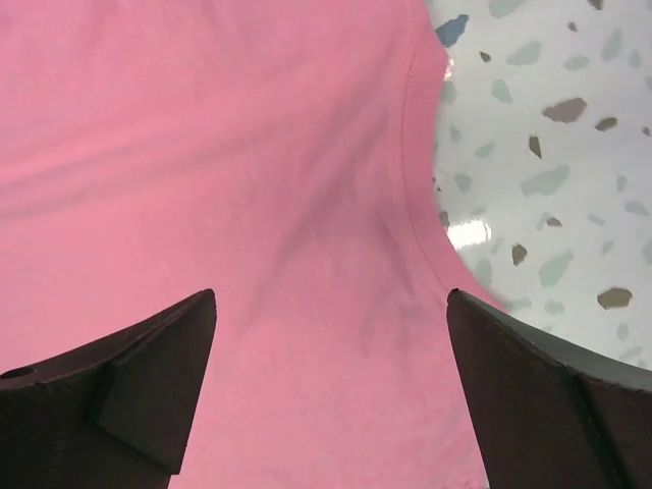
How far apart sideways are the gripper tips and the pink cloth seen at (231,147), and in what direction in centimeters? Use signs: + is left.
6
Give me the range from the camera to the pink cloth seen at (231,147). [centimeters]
22
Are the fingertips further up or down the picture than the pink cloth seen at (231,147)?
down
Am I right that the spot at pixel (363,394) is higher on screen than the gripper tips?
no
